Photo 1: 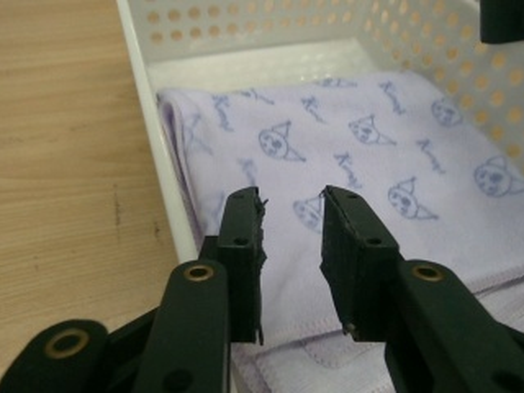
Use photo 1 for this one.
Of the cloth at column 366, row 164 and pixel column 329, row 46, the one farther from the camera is pixel column 329, row 46.
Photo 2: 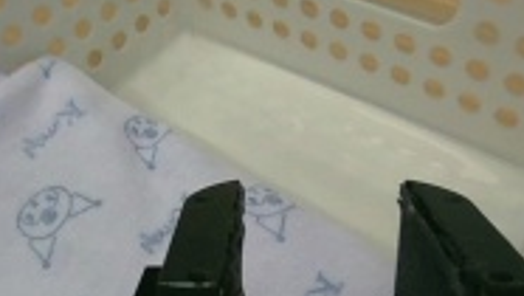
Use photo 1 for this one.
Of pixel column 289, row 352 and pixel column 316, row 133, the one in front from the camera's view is pixel column 289, row 352.
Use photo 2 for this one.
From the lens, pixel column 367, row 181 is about 24cm away.
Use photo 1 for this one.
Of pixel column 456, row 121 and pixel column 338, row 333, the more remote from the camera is pixel column 456, row 121.
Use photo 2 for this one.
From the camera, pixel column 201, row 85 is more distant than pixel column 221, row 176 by 7cm.
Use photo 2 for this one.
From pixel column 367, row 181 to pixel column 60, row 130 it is 12cm.
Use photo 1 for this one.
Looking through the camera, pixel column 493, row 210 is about 20cm away.
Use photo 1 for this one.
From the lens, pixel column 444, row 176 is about 21cm away.
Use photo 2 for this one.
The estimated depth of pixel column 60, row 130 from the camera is 22cm.
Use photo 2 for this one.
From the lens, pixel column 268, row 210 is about 20cm away.
